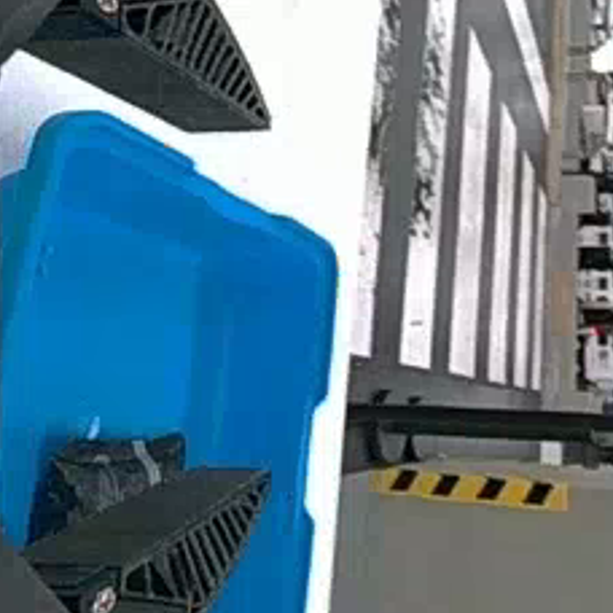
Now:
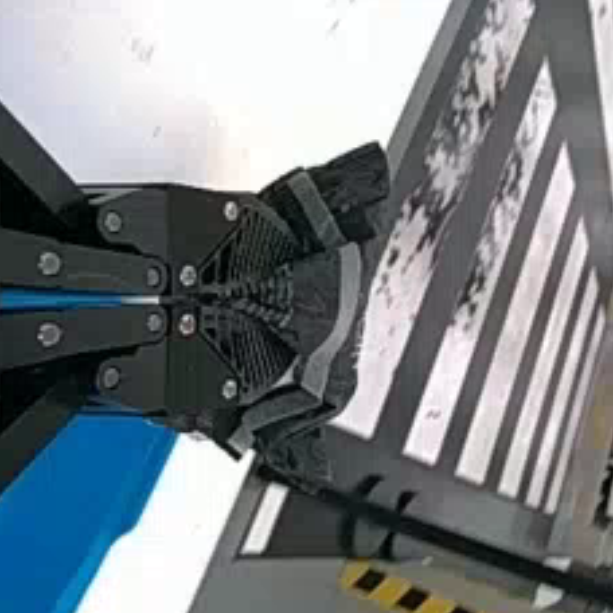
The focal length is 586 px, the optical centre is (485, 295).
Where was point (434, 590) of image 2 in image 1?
[461, 472]
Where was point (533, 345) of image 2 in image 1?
[488, 238]
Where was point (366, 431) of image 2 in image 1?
[365, 351]
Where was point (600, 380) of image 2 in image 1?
[554, 258]
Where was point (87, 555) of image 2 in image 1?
[306, 418]
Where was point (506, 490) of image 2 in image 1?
[496, 378]
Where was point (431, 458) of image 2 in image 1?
[425, 363]
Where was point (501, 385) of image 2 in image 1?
[468, 282]
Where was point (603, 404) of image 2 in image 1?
[561, 280]
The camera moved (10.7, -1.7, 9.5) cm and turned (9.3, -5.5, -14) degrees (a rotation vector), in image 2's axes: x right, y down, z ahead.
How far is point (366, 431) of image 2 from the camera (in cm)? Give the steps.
Same point in image 1: (365, 351)
Lens distortion: small
Corrected for the turn = (365, 351) rotated by (-9.3, 5.5, 14) degrees = (398, 422)
Disparity in x = 398 − 366 = 32 px
Pixels from centre = 398 − 485 = -87 px
Depth = (focal length × move right − pixels from centre × move ahead) / disparity = (586 × 10.7 − (-87) × 9.5) / 32 = (6270.2 − (-826.5)) / 32 = 7096.7 / 32 = 221.8 cm
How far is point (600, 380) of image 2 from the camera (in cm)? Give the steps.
Same point in image 1: (554, 258)
Lens distortion: small
Corrected for the turn = (554, 258) rotated by (-9.3, 5.5, 14) degrees = (607, 378)
Disparity in x = 607 − 600 = 7 px, too small to triangulate
Depth ≈ 729.3 cm
